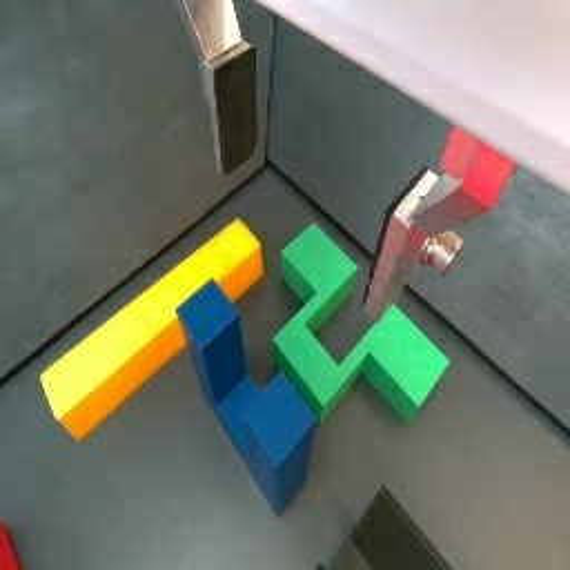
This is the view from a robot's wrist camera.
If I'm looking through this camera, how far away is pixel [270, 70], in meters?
About 0.401 m
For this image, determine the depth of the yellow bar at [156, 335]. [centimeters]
About 29.1 cm
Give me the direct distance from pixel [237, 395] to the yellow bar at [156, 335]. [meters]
About 0.081 m
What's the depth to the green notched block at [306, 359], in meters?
About 0.286 m
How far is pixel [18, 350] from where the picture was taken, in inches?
About 12.1 in
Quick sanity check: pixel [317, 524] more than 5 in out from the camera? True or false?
True
